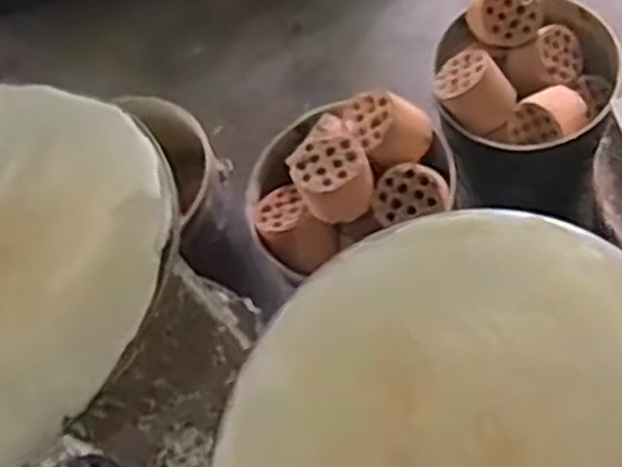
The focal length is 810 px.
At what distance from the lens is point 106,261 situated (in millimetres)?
746

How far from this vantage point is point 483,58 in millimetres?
1163

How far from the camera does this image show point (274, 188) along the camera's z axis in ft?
4.054

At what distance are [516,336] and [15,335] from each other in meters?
0.413

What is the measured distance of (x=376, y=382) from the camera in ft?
2.082

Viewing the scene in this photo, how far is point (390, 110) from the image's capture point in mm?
1117

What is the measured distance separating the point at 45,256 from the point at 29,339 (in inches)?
2.93

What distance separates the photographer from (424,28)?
73.92 inches

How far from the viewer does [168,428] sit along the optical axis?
1011mm

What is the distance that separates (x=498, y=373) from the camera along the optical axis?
0.640 m

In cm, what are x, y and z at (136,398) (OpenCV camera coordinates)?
(-17.5, 17.0, 93.7)

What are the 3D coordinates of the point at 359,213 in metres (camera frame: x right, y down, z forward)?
(0.068, -0.028, 1.088)

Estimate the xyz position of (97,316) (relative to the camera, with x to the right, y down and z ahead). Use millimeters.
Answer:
(-167, 64, 721)

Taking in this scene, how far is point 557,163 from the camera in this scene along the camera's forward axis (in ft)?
4.269
